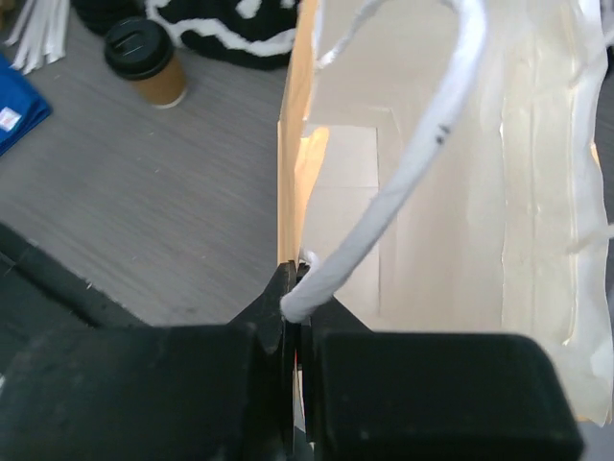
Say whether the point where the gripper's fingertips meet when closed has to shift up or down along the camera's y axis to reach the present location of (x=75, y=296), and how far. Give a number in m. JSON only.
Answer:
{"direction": "down", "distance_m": 0.070}

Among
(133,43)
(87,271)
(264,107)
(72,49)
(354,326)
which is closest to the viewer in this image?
(354,326)

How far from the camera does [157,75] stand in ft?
1.55

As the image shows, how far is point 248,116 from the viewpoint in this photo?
0.54m

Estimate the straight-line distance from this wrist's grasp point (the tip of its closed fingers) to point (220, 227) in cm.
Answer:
37.1

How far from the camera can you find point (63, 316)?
18.81 inches

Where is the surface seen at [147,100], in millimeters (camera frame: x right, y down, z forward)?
(-230, -185, 533)

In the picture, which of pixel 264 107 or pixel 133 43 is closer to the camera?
pixel 133 43

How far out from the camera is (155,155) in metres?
0.53

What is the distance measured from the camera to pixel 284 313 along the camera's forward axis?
0.310 feet

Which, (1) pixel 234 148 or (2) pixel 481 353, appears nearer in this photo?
(2) pixel 481 353

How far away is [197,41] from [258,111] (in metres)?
0.14

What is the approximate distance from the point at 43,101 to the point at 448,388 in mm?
697

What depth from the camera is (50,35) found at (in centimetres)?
59.0

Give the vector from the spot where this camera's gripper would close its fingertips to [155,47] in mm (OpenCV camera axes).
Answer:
(-184, -241, 305)

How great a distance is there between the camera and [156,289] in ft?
1.59

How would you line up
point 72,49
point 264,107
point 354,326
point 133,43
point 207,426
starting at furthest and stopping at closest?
point 72,49 > point 264,107 > point 133,43 > point 354,326 > point 207,426

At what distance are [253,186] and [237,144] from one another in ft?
0.23

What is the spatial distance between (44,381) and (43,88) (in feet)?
2.30

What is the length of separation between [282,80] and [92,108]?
28.8 cm

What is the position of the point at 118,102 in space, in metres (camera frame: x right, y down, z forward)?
(-0.285, -0.191, 0.558)

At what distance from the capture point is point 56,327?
474 mm

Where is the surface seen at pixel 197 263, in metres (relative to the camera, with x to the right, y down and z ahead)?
(-0.145, 0.044, 0.490)

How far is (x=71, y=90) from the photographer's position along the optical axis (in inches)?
22.33

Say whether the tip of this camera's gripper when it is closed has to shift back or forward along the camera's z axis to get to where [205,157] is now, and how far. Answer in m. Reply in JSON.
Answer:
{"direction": "forward", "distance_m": 0.379}

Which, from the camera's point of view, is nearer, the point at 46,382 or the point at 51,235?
the point at 46,382

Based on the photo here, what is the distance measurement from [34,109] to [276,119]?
35.7 centimetres
